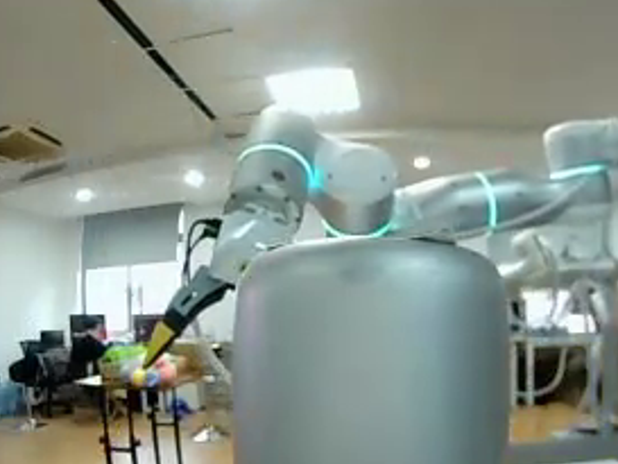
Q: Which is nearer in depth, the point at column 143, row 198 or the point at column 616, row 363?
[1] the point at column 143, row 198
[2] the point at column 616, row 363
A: [2] the point at column 616, row 363
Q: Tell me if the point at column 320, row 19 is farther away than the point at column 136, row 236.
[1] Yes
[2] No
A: [2] No
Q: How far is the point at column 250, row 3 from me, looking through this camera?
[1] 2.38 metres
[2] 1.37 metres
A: [1] 2.38 metres
